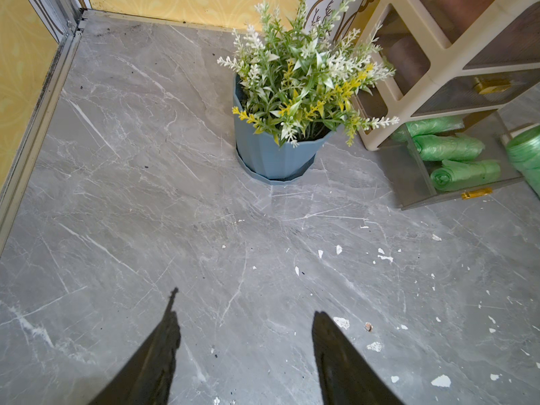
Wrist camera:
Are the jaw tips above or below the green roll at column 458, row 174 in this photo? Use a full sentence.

In the photo, the jaw tips are below the green roll at column 458, row 174.

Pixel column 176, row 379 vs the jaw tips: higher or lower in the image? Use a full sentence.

Pixel column 176, row 379 is lower in the image.

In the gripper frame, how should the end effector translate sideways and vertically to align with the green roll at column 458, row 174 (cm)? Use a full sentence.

The in-plane displacement from the gripper axis to the green roll at column 458, row 174 amounts to 33.0 cm right and 4.1 cm down.

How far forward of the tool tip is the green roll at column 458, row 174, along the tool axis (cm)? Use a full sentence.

The approach depth from the fingertips to the green roll at column 458, row 174 is about 26.0 cm.

